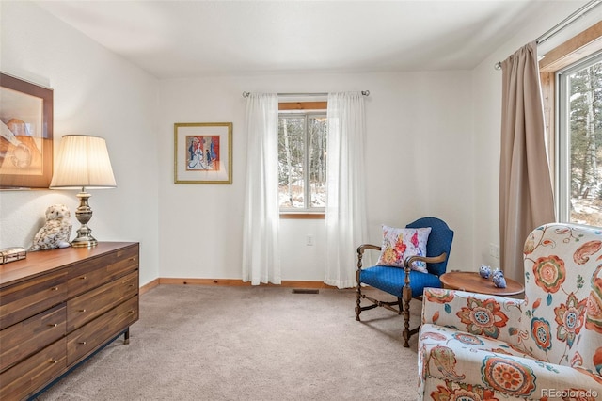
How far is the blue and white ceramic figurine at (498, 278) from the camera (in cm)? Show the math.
Opposite edges: (497, 268), (504, 288)
Actual size ~ 14.1 cm
Size in pixels = sqrt((504 - 497)**2 + (288 - 268)**2) = 21 px
Focal length ~ 310 px
Distance from the camera = focal length * actual size / size in pixels = 310 * 14.1 / 21 = 208.1 cm
